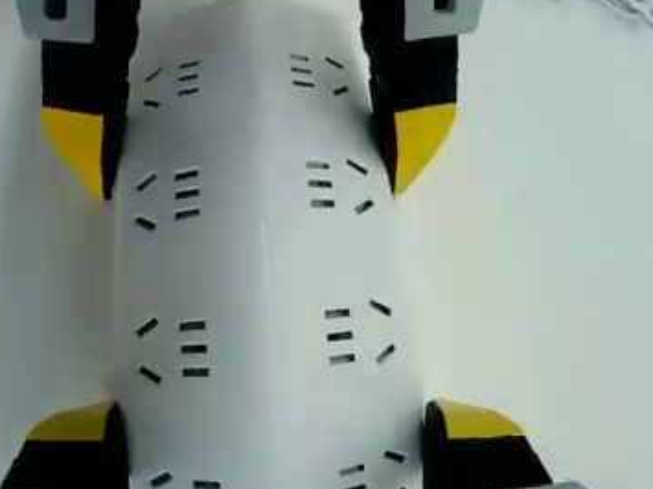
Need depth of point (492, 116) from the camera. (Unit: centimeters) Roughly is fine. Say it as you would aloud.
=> seventeen centimetres
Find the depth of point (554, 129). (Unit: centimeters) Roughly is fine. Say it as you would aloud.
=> eighteen centimetres
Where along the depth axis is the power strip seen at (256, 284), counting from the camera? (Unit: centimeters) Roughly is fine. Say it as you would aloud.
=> ten centimetres
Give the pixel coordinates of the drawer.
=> can't see any drawer
